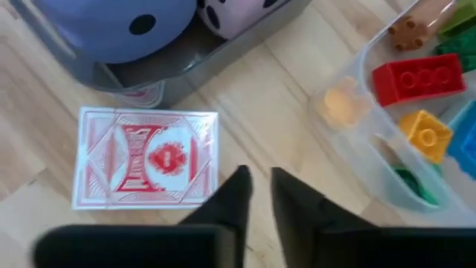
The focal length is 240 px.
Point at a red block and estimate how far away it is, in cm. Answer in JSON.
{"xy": [409, 80], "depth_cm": 19.2}
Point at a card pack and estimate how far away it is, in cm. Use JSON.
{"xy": [145, 158], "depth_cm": 16.0}
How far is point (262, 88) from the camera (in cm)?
19.9
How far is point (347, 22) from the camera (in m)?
0.219
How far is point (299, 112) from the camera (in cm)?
20.2
